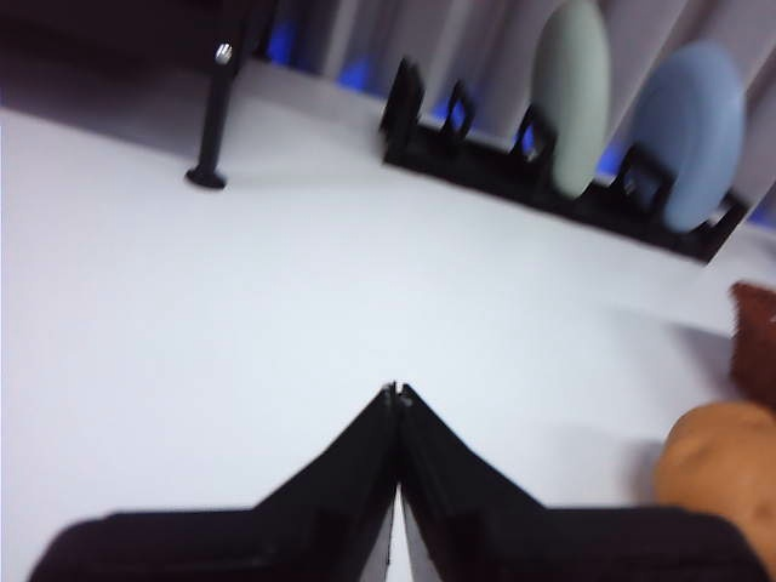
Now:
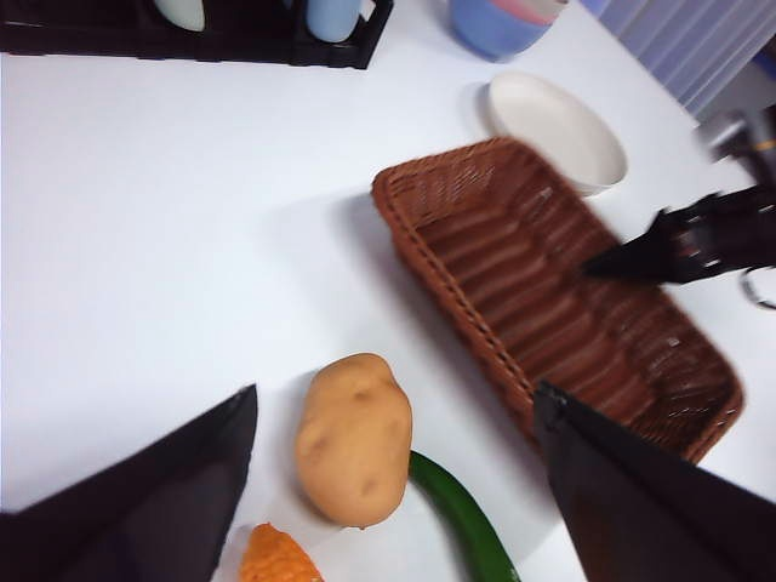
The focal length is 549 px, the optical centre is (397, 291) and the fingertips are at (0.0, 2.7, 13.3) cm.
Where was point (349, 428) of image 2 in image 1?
[739, 445]
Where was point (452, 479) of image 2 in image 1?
out of view
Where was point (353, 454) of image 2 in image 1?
[744, 468]
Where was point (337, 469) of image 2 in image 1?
[722, 478]
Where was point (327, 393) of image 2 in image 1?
[707, 415]
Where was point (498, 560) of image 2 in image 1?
out of view
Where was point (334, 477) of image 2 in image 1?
[718, 486]
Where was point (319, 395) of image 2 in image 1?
[696, 417]
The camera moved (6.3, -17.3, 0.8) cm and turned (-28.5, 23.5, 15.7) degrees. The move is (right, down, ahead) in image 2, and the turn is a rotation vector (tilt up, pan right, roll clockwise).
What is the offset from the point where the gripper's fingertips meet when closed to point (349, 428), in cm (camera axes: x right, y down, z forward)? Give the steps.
In image 1: (739, 445)
Lens distortion: small
Without the rotation = (739, 445) rotated by (28.5, -23.5, -15.7) degrees = (470, 105)
Parallax in y = 105 − 428 = -323 px
Pixels from centre = 105 − 291 = -186 px
Depth = (focal length × move down − pixels from centre × move ahead) / parallax = (549 × (-17.3) − (-186) × 0.8) / (-323) = (-9497.7 − (-148.8)) / (-323) = -9348.9 / (-323) = 28.9 cm
Right of the camera = (x − centre x) × depth / focal length = (349 − 397) × 28.9 / 549 = -2.5 cm
Down from the camera = (y − centre y) × depth / focal length = (428 − 291) × 28.9 / 549 = 7.2 cm
Offset = (right, down, depth) − fingertips = (-2.5, 7.2, 28.9) − (0.0, 2.7, 13.3) = (-2.5, 4.5, 15.6) cm
Would closing now pinch that exact spot? no
